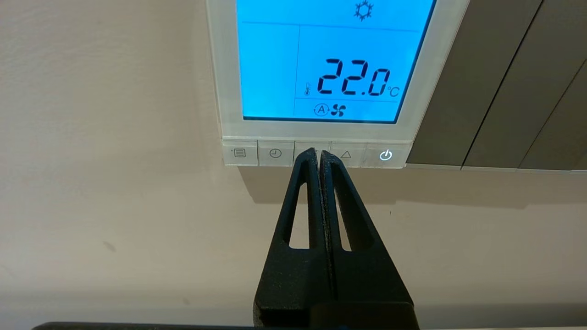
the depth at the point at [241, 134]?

0.128 meters.

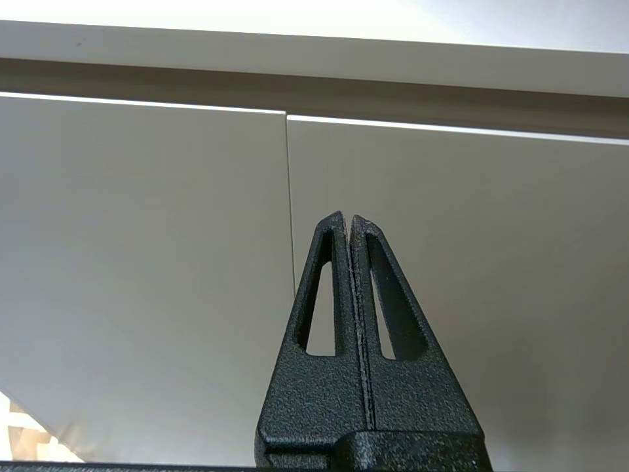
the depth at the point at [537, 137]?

0.259 meters.

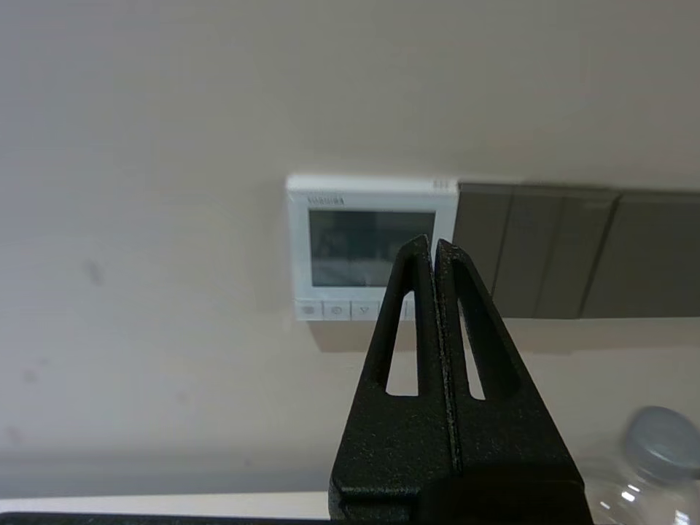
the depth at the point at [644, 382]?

0.335 meters.

